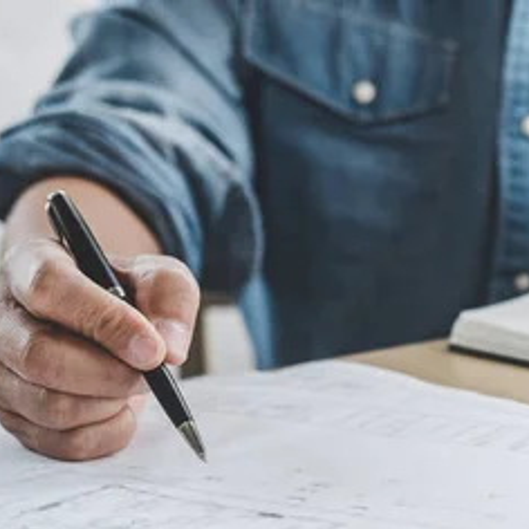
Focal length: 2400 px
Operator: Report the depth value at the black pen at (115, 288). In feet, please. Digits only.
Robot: 3.8
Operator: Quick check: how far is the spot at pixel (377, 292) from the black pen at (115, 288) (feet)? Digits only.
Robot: 1.6
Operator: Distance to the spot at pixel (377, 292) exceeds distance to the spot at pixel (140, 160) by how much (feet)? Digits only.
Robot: 0.9
